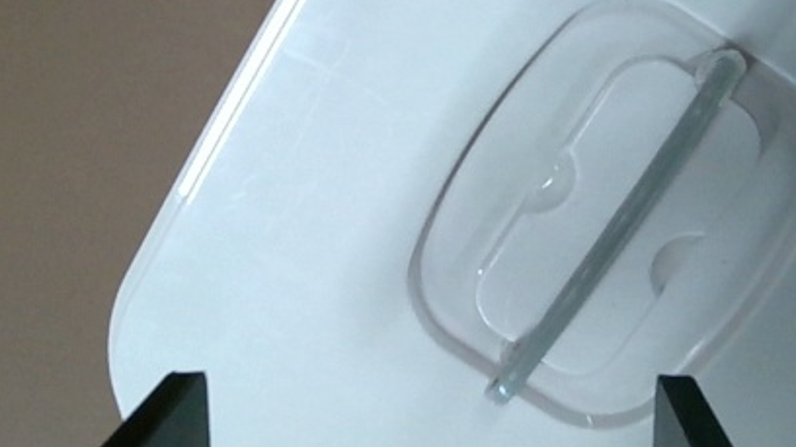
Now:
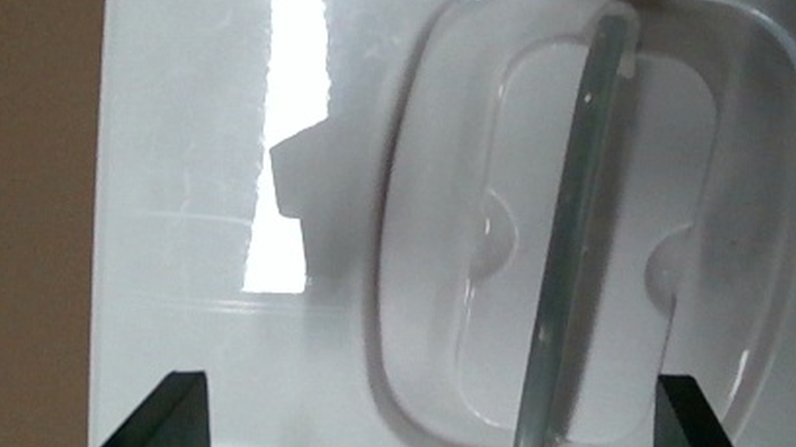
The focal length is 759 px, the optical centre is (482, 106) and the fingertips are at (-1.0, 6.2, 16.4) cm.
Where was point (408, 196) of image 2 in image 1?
[501, 131]
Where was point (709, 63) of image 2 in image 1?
[766, 123]
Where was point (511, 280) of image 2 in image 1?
[556, 222]
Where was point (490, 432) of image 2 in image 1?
[484, 334]
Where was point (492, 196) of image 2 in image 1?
[569, 153]
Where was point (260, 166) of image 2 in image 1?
[407, 61]
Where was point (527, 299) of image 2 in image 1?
[564, 243]
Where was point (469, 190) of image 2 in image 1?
[551, 142]
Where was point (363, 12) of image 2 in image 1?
out of view
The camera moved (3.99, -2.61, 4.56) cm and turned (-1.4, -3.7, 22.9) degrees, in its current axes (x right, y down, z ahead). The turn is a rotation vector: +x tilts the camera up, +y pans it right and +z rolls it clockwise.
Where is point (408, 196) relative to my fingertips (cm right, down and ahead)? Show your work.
Same point in image 1: (501, 131)
Lens distortion: small
With the camera's turn undone = (501, 131) rotated by (1.4, 3.7, -22.9) degrees = (553, 94)
Disparity in x = 553 − 408 = 145 px
Pixels from centre = 553 − 482 = 71 px
Depth = (focal length × move right − pixels from centre × move ahead) ÷ disparity = (759 × 3.99 − 71 × 4.56) ÷ 145 = (3028.41 − 323.76) ÷ 145 = 2704.65 ÷ 145 = 18.7 cm
Right of the camera = (x − centre x) × depth ÷ focal length = (408 − 482) × 18.7 ÷ 759 = -1.8 cm
Down from the camera = (y − centre y) × depth ÷ focal length = (196 − 106) × 18.7 ÷ 759 = 2.2 cm
Offset = (right, down, depth) − fingertips = (-1.8, 2.2, 18.7) − (-1.0, 6.2, 16.4) = (-0.8, -4.0, 2.3) cm
Would the fingertips close on that exact spot? no
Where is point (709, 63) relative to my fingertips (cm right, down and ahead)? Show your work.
Same point in image 1: (766, 123)
Lens distortion: small
With the camera's turn undone = (766, 123) rotated by (1.4, 3.7, -22.9) degrees = (802, -20)
Disparity in x = 802 − 709 = 93 px
Pixels from centre = 802 − 482 = 320 px
Depth = (focal length × move right − pixels from centre × move ahead) ÷ disparity = (759 × 3.99 − 320 × 4.56) ÷ 93 = (3028.41 − 1459.2) ÷ 93 = 1569.21 ÷ 93 = 16.9 cm
Right of the camera = (x − centre x) × depth ÷ focal length = (709 − 482) × 16.9 ÷ 759 = 5.1 cm
Down from the camera = (y − centre y) × depth ÷ focal length = (63 − 106) × 16.9 ÷ 759 = -1.0 cm
Offset = (right, down, depth) − fingertips = (5.1, -1.0, 16.9) − (-1.0, 6.2, 16.4) = (6.1, -7.2, 0.5) cm
Would the fingertips close on that exact spot? no
